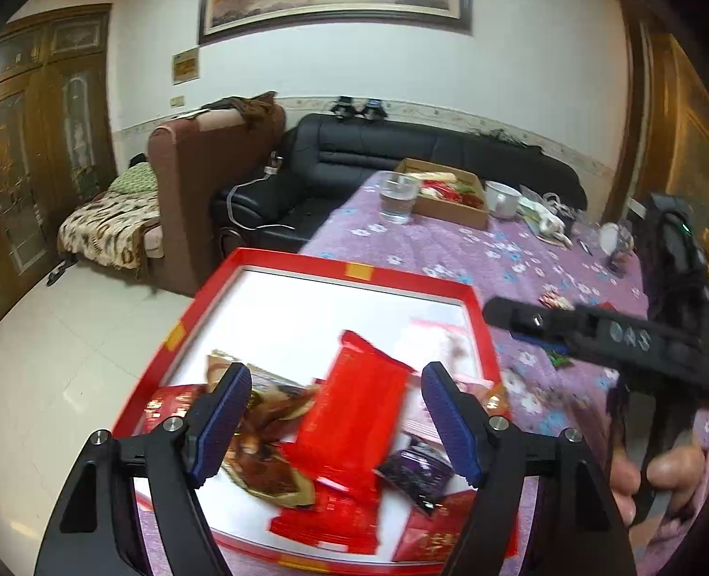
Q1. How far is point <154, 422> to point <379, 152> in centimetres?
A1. 155 cm

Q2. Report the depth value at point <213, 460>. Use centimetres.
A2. 7 cm

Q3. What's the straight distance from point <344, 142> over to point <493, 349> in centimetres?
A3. 149 cm

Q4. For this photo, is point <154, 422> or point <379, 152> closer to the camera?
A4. point <154, 422>

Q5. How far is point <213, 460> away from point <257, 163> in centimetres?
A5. 159 cm

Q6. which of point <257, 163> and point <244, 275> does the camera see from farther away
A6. point <257, 163>

